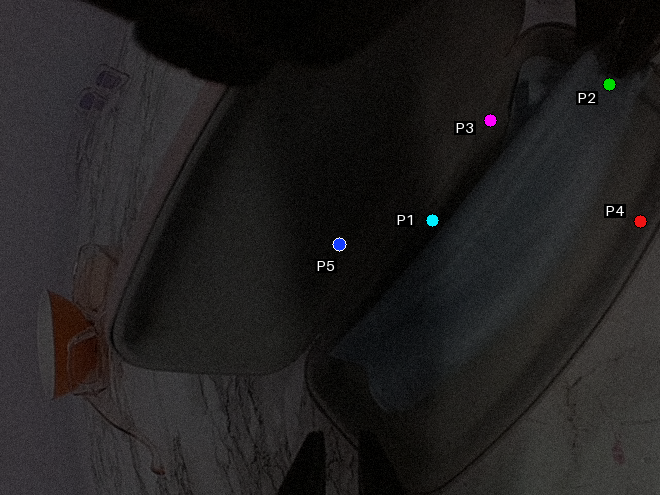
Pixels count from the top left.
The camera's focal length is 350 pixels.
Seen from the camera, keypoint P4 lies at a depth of 7.7 cm.
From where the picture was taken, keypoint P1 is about 11.0 cm away.
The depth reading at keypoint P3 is 10.0 cm.
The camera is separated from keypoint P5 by 10.2 cm.
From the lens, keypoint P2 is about 7.6 cm away.
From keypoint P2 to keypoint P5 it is 10.1 cm.
